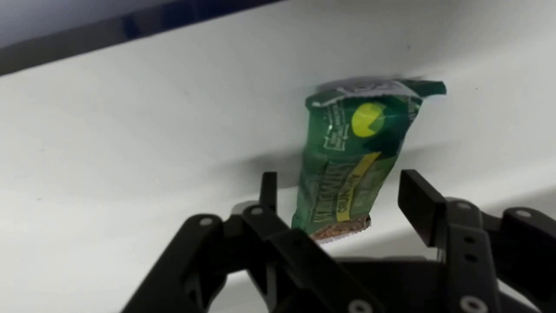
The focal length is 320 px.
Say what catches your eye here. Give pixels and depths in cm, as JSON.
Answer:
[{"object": "chocolate bar", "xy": [349, 174], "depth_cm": 14.9}]

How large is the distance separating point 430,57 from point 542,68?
0.071 meters

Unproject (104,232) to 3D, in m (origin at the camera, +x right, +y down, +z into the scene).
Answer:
(-0.096, 0.043, 0.171)

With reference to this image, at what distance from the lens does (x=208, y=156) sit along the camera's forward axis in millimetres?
146

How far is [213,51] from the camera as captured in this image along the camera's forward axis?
0.353 feet

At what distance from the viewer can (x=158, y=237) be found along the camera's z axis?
0.186 metres

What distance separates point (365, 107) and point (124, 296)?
0.220 metres

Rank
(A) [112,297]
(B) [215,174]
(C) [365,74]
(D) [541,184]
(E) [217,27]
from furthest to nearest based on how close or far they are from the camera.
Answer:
1. (D) [541,184]
2. (A) [112,297]
3. (B) [215,174]
4. (C) [365,74]
5. (E) [217,27]

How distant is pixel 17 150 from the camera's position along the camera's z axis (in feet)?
0.390

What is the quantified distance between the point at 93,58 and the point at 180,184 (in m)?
0.073

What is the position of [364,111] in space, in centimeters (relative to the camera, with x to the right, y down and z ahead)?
(3.3, -1.6, 12.6)

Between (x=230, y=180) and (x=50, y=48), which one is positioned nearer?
(x=50, y=48)

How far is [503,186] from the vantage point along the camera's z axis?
25.1 centimetres

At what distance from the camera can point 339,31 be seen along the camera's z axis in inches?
4.52

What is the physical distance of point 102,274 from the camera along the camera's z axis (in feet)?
0.667

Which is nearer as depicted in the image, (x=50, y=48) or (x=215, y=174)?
(x=50, y=48)

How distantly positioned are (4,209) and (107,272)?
0.081m

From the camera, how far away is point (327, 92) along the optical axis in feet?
0.431
